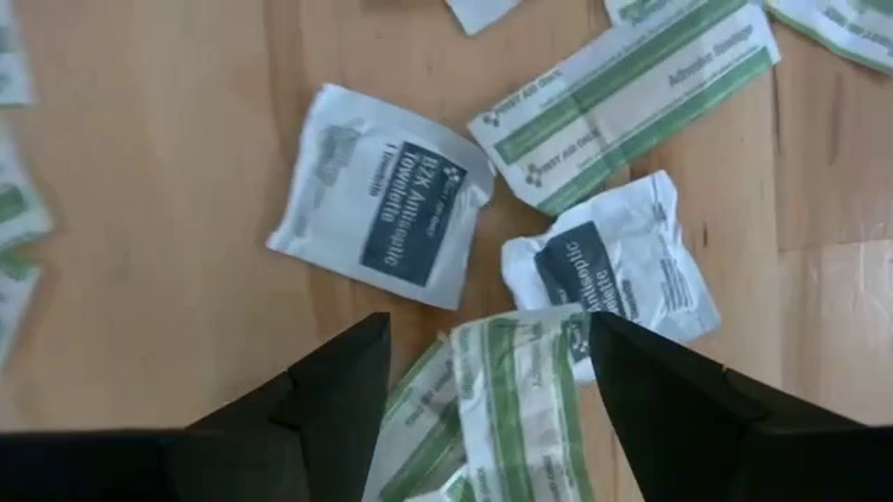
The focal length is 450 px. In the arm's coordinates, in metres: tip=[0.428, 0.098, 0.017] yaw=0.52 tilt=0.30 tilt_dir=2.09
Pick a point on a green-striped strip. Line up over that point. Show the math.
Green-striped strip: at (509, 398)
Where the gripper would land: (491, 314)
Gap right in the image: about 0.006 m
Gap up in the image: about -0.025 m
Image right, in the arm's axes = (cos(yaw), sin(yaw)) = (cos(0.52), sin(0.52)) = (0.868, 0.497)
Image up, in the arm's axes = (-sin(yaw), cos(yaw)) = (-0.497, 0.868)
Move = gap right * image right + gap up * image up = 0.006 * (0.868, 0.497) + (-0.025) * (-0.497, 0.868) = (0.018, -0.019) m
Goal = tip + move = (0.428, 0.098) + (0.018, -0.019) = (0.446, 0.079) m
Distance to move = sqrt(0.018^2 + (-0.019)^2) = 0.026 m
Lined up already (within 0.02 m)? 0.026 >= 0.02, so no
